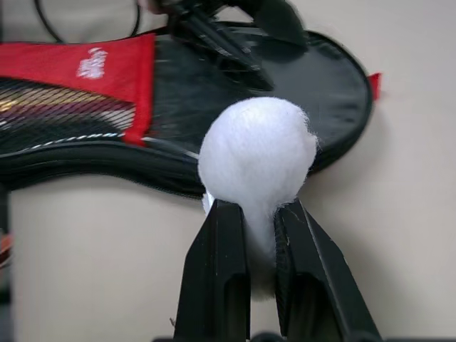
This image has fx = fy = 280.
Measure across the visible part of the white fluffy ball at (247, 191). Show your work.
True size ≈ 2.7 cm
Edge pixels: (200, 177), (287, 203)
Apparent size = sqrt((287 - 200)^2 + (203 - 177)^2) = 91 px
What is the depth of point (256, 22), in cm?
22.0
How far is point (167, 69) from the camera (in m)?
0.20
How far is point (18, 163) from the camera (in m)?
0.17
